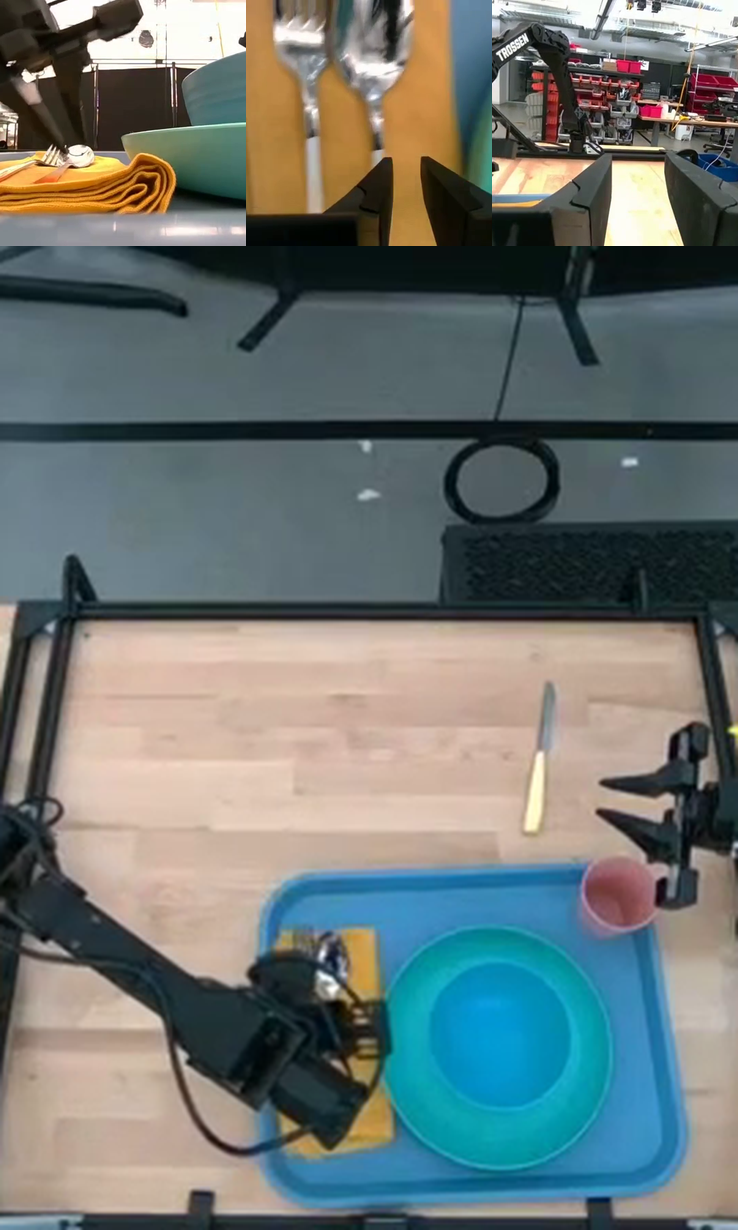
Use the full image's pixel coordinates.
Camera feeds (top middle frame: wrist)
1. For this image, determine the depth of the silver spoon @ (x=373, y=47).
0.111 meters
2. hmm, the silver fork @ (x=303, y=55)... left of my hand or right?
left
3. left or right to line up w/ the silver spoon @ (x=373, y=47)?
left
